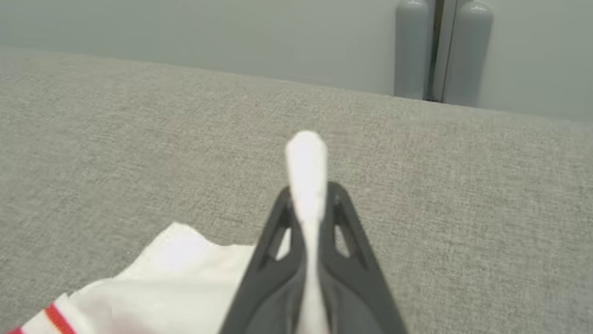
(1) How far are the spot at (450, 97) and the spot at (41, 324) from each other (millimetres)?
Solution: Best guess: 558 millimetres.
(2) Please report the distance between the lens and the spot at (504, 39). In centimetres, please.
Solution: Estimated at 55 centimetres.
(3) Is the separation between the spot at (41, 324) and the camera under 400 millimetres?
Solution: yes
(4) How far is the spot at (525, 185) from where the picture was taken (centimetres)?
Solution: It's 21 centimetres away.
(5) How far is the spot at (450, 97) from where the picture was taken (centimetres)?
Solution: About 62 centimetres.
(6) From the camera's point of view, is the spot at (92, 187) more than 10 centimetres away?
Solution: yes
